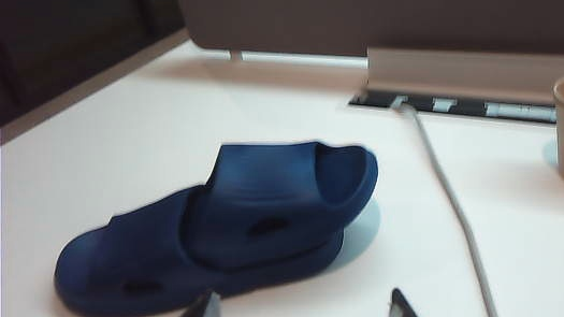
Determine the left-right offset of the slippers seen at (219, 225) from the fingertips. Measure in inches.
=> left: 4.2 inches
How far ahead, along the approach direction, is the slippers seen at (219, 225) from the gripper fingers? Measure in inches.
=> about 9.5 inches
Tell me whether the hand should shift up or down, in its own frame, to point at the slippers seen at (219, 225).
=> down
